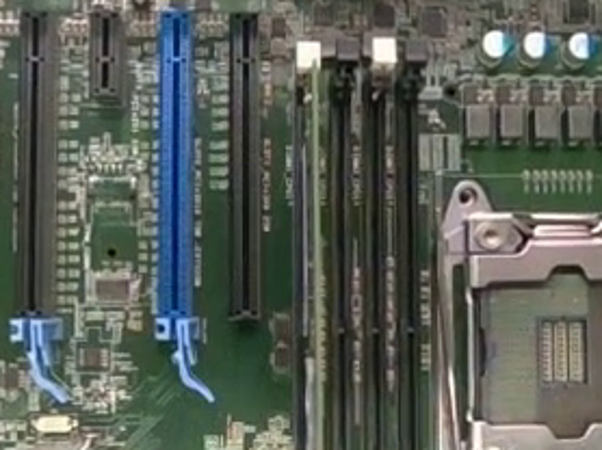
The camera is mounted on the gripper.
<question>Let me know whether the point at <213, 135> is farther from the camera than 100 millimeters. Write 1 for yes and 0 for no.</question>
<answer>1</answer>
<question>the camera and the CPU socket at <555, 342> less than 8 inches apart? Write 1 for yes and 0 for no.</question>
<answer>0</answer>
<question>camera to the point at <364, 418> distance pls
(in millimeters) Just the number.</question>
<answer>253</answer>
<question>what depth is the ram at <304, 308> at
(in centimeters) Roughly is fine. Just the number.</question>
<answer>26</answer>
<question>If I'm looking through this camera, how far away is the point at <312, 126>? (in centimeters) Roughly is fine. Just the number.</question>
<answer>25</answer>
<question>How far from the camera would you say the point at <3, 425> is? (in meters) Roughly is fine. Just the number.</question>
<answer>0.25</answer>
